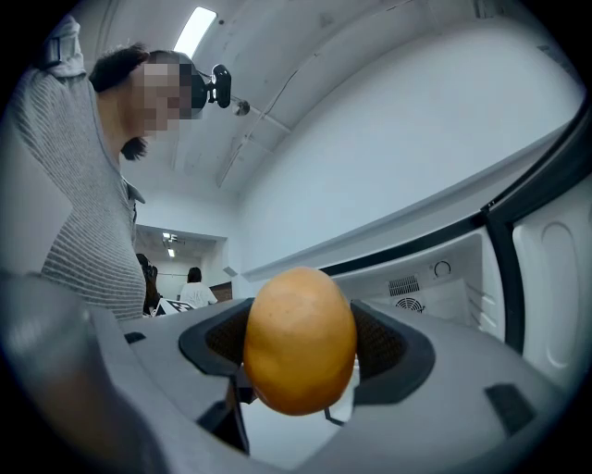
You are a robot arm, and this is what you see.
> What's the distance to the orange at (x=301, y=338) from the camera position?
Somewhere near 0.08m.
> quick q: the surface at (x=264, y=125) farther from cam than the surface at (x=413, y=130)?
yep
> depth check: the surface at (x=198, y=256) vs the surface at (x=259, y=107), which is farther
It would be the surface at (x=198, y=256).
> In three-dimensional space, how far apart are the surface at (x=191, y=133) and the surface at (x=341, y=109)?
About 2.17m apart.
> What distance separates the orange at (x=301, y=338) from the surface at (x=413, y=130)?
Close to 1.22m.
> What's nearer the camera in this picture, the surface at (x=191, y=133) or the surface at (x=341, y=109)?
The surface at (x=341, y=109).
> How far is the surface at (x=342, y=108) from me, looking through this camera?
1.11m, roughly.
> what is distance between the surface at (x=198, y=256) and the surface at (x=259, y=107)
Best guess: 5.38m.
